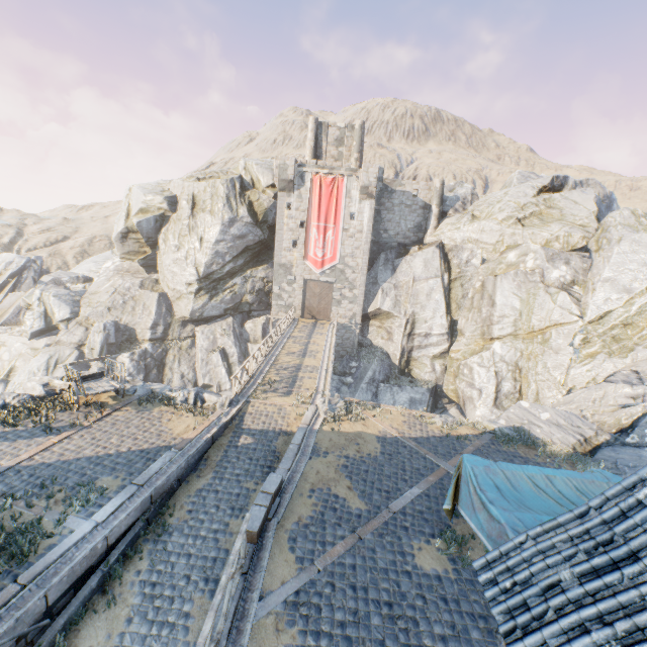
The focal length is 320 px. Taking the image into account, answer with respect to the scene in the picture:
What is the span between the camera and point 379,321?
3225 centimetres

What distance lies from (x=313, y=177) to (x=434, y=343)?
18485 millimetres

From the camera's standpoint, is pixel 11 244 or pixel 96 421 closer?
pixel 96 421

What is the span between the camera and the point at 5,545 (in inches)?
286

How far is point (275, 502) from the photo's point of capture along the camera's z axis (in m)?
9.15

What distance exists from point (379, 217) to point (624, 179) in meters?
67.1

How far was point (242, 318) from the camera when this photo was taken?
112 ft

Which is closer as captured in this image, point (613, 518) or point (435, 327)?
point (613, 518)

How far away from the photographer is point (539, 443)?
44.1 ft

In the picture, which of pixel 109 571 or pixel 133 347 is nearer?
pixel 109 571

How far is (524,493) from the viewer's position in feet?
20.5

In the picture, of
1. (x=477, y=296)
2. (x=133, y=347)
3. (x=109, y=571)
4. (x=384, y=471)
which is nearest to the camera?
(x=109, y=571)

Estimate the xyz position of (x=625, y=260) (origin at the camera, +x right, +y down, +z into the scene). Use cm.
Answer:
(1902, -398, 2039)

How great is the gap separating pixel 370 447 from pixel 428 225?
26.1 metres

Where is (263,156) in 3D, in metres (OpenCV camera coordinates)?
(-14.57, -40.53, 78.38)

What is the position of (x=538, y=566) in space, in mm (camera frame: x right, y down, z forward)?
(2416, 2735, 3639)

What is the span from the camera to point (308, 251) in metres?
30.9

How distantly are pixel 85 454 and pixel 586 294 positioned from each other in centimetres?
2784

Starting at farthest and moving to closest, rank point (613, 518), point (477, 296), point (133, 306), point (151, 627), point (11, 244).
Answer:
point (11, 244) → point (133, 306) → point (477, 296) → point (151, 627) → point (613, 518)

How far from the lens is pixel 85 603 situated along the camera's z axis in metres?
7.55

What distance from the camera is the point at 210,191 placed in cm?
3219

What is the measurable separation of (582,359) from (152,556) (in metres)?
23.5

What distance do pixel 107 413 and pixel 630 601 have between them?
1513 centimetres
